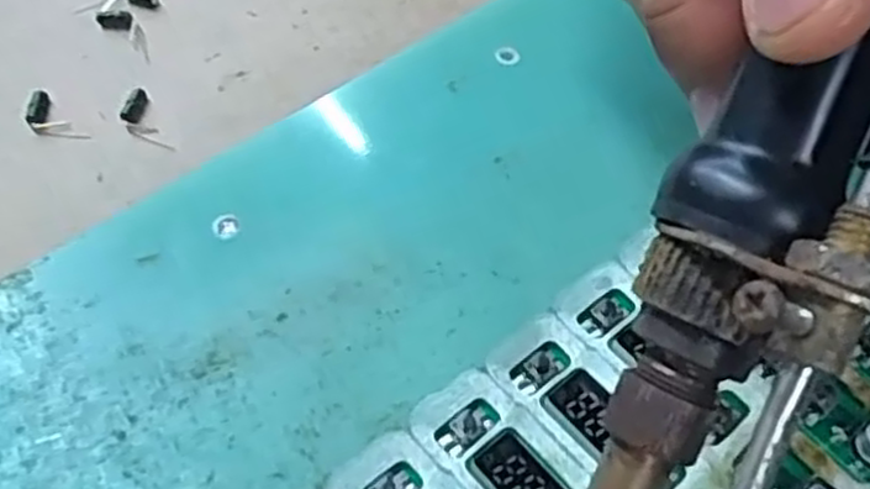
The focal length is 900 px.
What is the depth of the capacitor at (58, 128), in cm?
22.3
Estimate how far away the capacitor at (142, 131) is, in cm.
22.1
